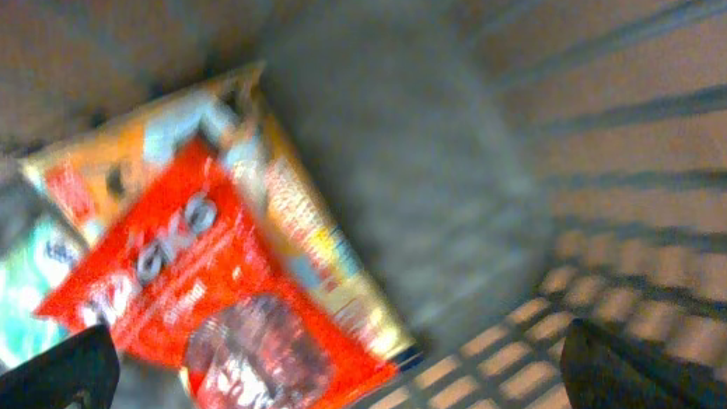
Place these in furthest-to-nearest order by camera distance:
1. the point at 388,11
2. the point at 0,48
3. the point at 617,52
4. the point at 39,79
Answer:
the point at 388,11 > the point at 617,52 > the point at 39,79 > the point at 0,48

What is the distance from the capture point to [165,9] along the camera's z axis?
0.583ft

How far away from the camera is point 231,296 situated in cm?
26.6

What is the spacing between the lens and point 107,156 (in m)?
0.25

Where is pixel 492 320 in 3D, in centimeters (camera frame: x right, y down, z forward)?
(8.4, 7.6, 30.5)

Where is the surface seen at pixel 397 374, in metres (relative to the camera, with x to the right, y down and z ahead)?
(0.022, 0.111, 0.304)

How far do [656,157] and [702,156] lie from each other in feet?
0.07

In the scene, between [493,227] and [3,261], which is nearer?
[3,261]

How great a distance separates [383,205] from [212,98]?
0.410ft

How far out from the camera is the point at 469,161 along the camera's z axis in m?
0.31

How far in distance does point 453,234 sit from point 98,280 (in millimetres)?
216

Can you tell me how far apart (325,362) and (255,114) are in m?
0.16

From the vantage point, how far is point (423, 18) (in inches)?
11.44

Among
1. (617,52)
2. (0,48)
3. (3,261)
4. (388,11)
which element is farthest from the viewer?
(388,11)

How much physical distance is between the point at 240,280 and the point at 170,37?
139mm

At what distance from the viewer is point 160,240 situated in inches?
10.05

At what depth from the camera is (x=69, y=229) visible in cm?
24.2

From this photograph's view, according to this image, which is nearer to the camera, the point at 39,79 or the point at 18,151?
the point at 39,79

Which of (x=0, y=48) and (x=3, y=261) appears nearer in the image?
(x=0, y=48)

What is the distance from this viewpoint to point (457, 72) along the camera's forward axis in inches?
11.73

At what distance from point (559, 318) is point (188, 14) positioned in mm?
256

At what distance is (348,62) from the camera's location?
0.939 ft

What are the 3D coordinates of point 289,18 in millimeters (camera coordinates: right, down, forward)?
(-44, -110, 263)
